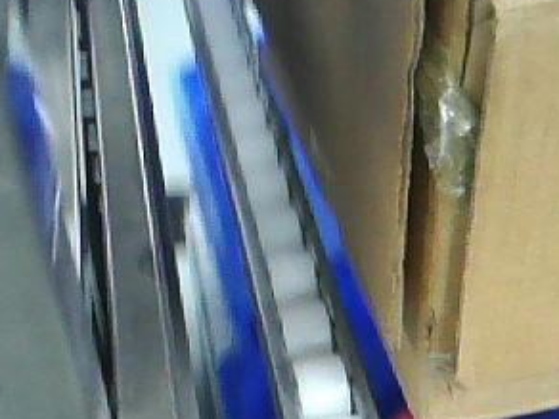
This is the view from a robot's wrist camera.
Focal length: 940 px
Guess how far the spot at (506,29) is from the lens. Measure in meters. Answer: 0.252 m.
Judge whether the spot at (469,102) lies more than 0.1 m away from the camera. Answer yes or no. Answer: Yes.
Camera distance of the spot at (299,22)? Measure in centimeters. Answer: 44.1 cm.
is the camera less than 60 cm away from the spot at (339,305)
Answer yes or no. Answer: Yes.
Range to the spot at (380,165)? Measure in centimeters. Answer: 33.0 cm.
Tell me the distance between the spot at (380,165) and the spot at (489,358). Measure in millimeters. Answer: 80 mm.
